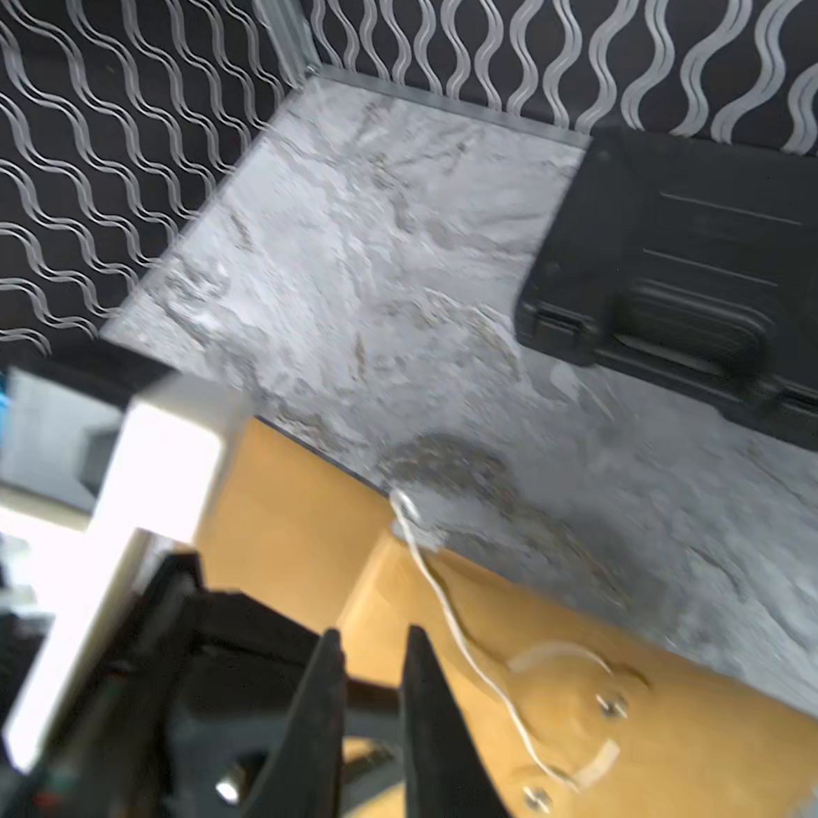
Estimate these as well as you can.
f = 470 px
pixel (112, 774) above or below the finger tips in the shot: below
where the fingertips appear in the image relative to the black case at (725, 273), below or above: below
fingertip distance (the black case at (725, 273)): 0.369 meters
